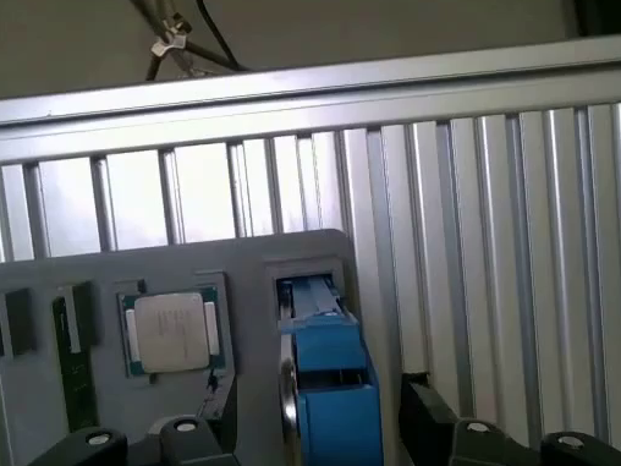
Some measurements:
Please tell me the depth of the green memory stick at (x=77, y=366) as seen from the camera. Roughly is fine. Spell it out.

twenty-five centimetres

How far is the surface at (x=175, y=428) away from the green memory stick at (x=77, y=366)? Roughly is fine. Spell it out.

nineteen centimetres

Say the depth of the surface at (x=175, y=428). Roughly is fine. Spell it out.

ten centimetres

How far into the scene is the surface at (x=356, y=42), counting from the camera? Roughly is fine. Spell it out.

ninety-eight centimetres

